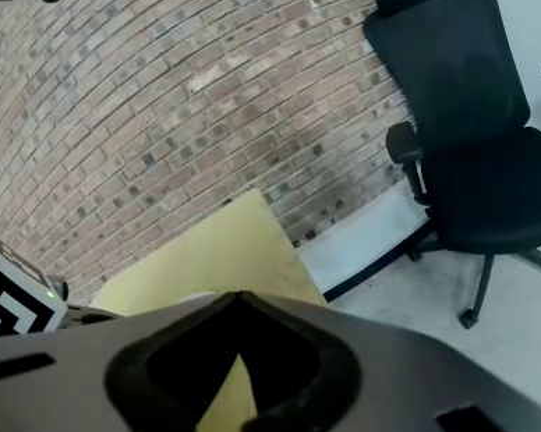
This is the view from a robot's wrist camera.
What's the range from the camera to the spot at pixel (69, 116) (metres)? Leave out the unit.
0.496
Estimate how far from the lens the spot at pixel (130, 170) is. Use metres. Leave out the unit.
0.635
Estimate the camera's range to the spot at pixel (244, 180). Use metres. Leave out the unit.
0.740
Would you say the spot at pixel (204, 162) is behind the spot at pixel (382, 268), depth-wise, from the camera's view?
No.
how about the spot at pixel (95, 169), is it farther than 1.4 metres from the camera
No.
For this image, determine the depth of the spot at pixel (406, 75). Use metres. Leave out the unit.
0.587
